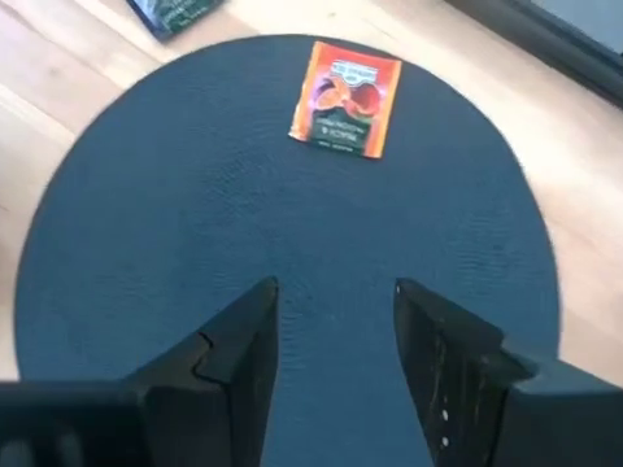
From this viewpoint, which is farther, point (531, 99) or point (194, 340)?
point (531, 99)

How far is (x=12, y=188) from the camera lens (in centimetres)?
30.2

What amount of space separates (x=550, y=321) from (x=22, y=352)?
14.39 inches

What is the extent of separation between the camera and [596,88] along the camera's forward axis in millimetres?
310

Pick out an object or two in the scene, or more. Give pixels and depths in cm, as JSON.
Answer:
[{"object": "single red-orange sachet", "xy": [343, 99], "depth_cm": 30.6}]

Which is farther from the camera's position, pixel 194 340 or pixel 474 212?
pixel 474 212

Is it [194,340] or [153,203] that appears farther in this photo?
[153,203]

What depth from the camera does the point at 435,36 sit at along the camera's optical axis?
0.316m

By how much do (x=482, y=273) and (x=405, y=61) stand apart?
16.2 cm

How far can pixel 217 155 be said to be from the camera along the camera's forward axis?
0.303 meters

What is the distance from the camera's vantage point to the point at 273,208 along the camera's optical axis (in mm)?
299

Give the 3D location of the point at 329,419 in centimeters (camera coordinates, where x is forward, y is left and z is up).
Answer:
(28.3, -1.2, -12.5)

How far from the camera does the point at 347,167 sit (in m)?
0.303

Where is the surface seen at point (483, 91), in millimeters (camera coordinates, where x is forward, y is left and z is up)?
(311, -126, 104)

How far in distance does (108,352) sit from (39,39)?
240mm

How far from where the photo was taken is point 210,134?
30.5 cm

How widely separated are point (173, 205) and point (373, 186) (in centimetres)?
14.3

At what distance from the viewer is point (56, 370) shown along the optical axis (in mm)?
286
